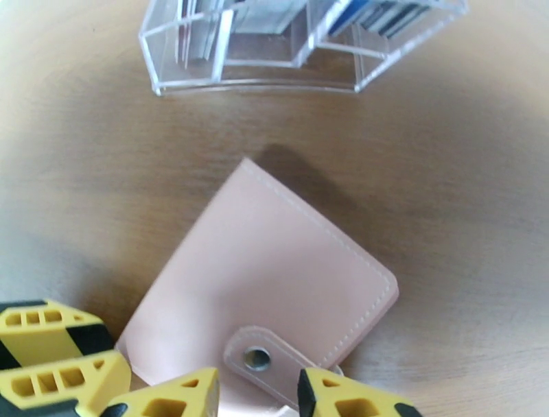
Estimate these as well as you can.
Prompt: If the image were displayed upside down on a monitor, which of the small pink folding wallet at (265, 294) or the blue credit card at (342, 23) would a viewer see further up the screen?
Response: the small pink folding wallet

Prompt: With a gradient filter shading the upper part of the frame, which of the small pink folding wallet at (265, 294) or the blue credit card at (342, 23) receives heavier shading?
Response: the blue credit card

